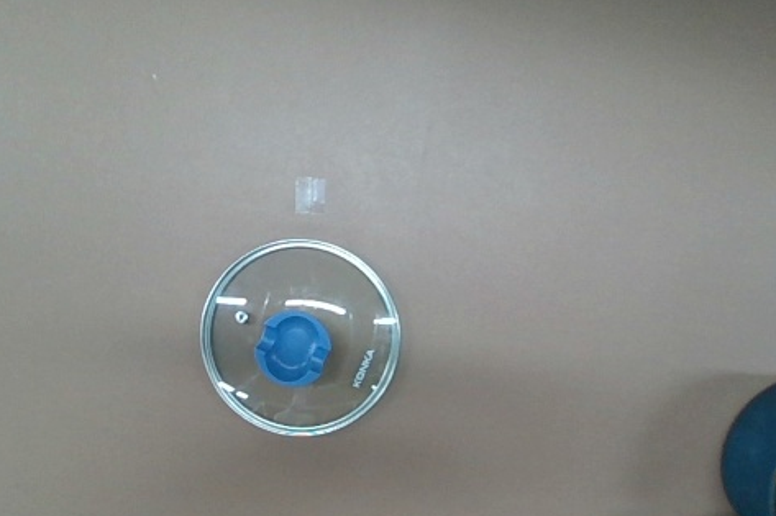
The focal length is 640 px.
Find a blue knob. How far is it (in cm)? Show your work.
Pixel: (291, 353)
Edge pixels: (280, 384), (305, 313)
Apparent size = √((305 - 280)² + (384 - 313)²) = 75 px
True size ≈ 6.1 cm
Depth = focal length · true size / apparent size = 640 · 6.1 / 75 = 52.1 cm
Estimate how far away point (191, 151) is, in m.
0.53
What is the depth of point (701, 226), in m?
0.54
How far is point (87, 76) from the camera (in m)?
0.52
